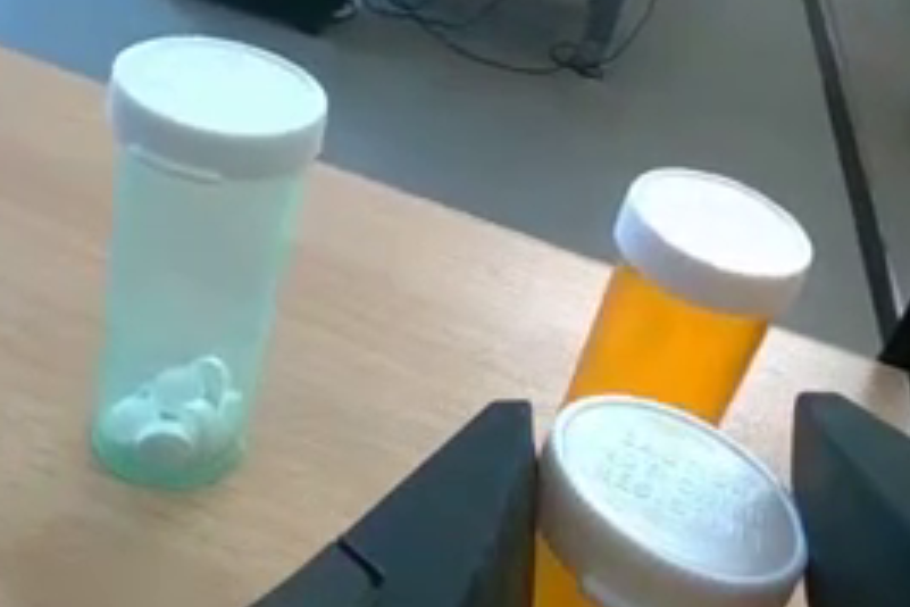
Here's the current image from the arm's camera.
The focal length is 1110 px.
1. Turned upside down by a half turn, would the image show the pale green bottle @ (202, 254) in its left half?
no
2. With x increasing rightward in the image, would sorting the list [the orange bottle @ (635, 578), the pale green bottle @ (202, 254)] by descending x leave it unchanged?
yes
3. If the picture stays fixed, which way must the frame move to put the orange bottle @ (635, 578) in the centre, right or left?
right
